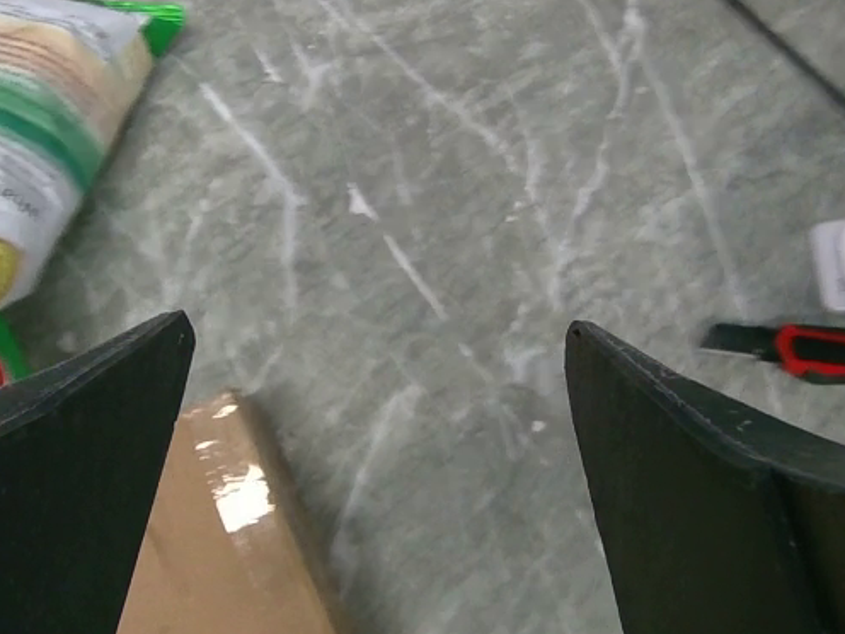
Judging by eye, the box near (230,583) is 11 in from the camera.
